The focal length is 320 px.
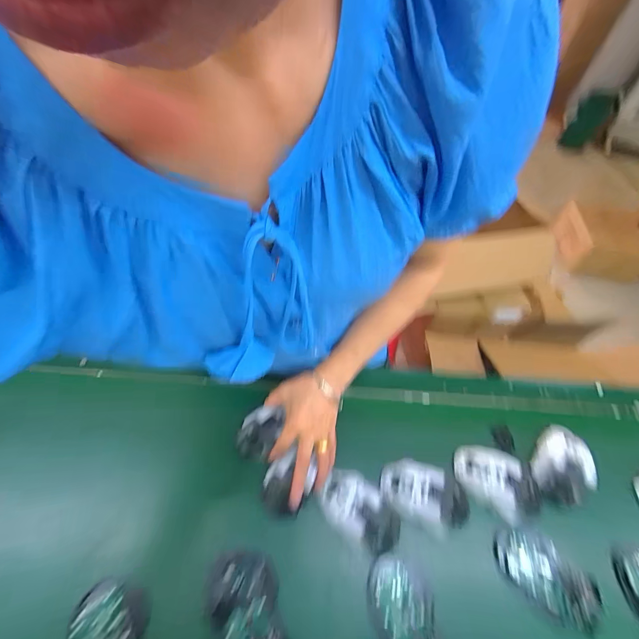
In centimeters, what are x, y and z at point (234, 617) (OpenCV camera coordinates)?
(-9.3, 32.7, 35.2)

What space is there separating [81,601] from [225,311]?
405mm

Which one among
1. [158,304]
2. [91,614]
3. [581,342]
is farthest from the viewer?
[581,342]

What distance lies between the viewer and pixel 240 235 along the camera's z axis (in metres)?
0.194

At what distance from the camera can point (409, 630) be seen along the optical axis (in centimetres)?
35.4

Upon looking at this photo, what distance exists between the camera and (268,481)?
434mm

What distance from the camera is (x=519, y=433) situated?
50.3 cm

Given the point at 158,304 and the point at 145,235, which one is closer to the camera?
the point at 145,235

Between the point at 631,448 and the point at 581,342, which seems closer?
the point at 631,448

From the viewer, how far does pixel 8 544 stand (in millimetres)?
387

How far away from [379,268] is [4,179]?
0.213 meters

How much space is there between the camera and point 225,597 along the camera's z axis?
14.29 inches

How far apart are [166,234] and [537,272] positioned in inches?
53.76

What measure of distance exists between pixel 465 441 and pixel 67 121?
0.613 m

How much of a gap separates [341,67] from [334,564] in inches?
19.41

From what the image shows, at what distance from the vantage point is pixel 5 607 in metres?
0.351

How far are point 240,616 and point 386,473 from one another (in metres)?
0.235

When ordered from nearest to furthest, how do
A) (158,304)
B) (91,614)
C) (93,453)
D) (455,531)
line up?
1. (158,304)
2. (91,614)
3. (455,531)
4. (93,453)

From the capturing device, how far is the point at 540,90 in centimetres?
20.4

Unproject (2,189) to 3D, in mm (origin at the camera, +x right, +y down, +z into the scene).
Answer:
(-131, -53, 133)

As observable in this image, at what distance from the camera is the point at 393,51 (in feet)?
0.540

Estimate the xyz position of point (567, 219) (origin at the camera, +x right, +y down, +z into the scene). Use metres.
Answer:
(1.408, -0.566, 1.822)

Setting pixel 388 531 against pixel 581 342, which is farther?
pixel 581 342
